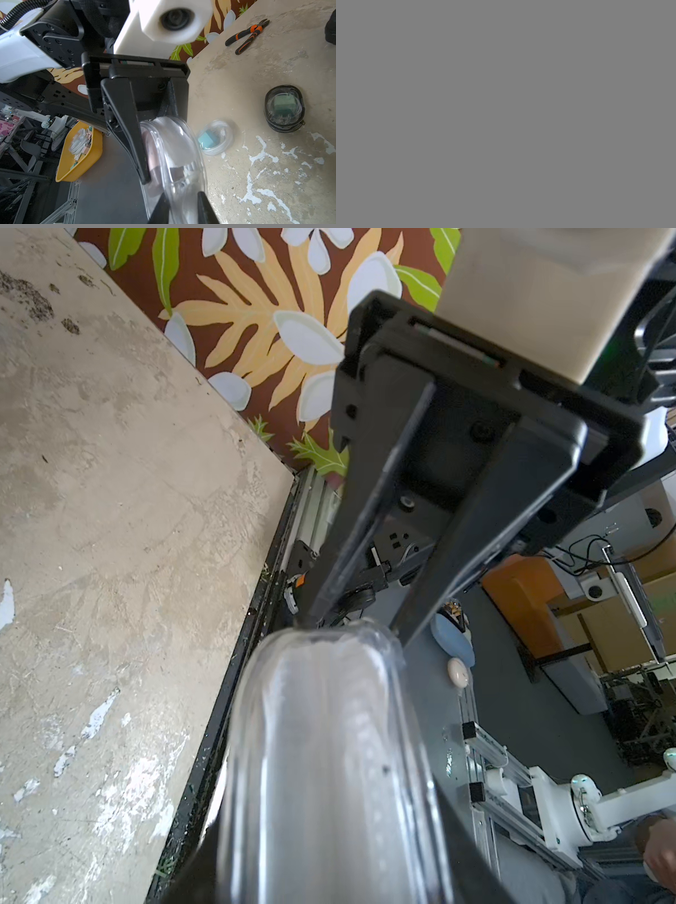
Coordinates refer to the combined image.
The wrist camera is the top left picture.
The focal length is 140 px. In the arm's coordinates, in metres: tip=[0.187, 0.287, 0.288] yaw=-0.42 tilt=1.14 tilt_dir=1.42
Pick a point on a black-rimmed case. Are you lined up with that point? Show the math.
Black-rimmed case: at (283, 109)
Spot straight below the gripper: (183, 200)
Gap right in the image ≈ 0.134 m
Gap up in the image ≈ 0.191 m
Image right, in the arm's axes = (cos(yaw), sin(yaw)) = (cos(-0.42), sin(-0.42)) = (0.913, -0.408)
Image up, in the arm's axes = (-sin(yaw), cos(yaw)) = (0.408, 0.913)
Move = gap right × image right + gap up × image up = 0.134 × (0.913, -0.408) + 0.191 × (0.408, 0.913) = (0.200, 0.120) m
New position = tip + move = (0.187, 0.287) + (0.200, 0.120) = (0.387, 0.407) m
Length of the move = √(0.200² + 0.120²) = 0.233 m
Lined up (within 0.02 m)? 0.233 ≥ 0.02, so no
